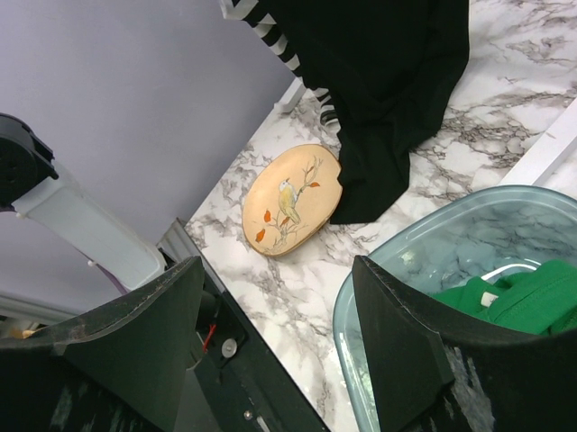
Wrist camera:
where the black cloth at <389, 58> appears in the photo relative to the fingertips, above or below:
above
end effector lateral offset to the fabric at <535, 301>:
0.180 m to the right
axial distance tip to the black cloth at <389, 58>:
0.378 m
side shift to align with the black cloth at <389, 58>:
0.140 m to the right
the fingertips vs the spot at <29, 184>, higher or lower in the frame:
lower
